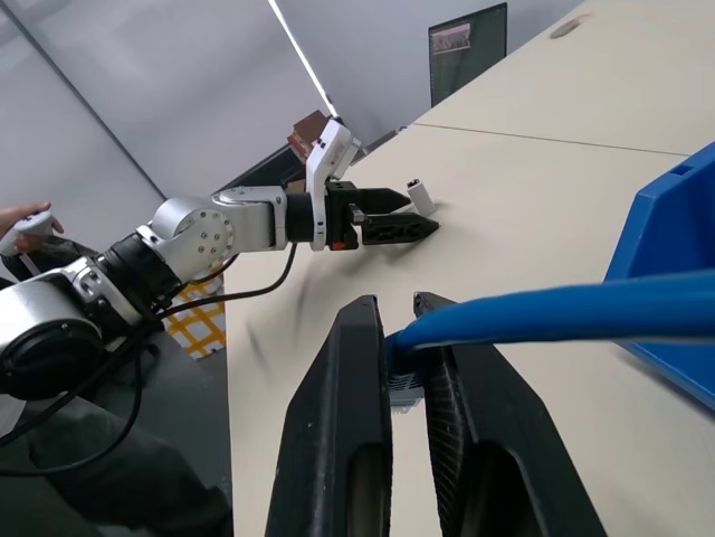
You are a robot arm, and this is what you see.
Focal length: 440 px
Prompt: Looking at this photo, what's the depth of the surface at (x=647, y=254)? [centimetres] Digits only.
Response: 16.6

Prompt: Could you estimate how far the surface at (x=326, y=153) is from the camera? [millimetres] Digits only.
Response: 373

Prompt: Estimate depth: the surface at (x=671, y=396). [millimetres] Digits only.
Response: 185

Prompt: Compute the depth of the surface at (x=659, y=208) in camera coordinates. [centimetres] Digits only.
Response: 16.1

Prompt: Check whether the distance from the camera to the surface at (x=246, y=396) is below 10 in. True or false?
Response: false

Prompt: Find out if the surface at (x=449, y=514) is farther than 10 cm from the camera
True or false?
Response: false

